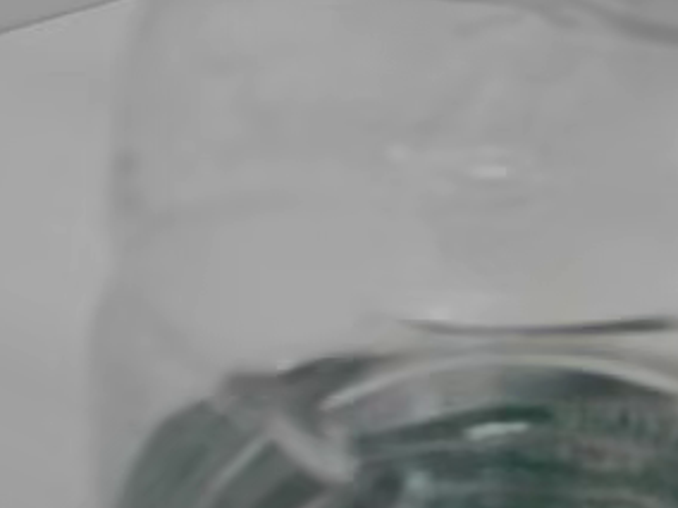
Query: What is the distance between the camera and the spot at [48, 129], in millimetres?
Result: 410mm
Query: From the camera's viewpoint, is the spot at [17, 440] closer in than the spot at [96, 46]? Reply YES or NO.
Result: YES
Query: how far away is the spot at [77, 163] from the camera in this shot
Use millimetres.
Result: 384mm
